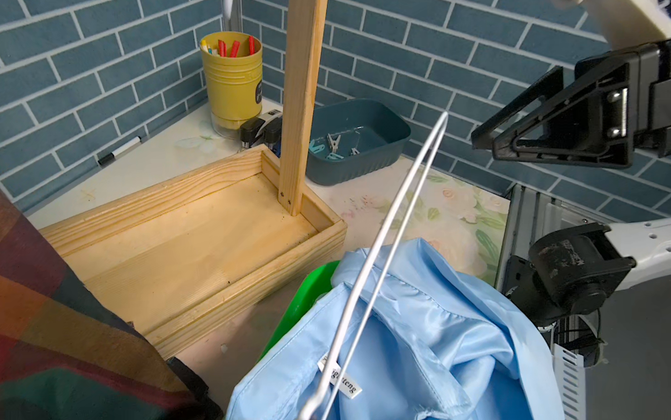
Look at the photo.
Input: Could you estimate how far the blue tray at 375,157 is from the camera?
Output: 63.9cm
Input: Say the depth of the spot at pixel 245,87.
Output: 59.6cm
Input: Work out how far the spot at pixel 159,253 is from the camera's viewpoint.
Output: 43.4cm
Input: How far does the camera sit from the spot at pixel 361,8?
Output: 66.8cm
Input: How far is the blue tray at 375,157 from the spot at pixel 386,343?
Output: 42.5cm
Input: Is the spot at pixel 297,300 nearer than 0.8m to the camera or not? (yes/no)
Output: Yes
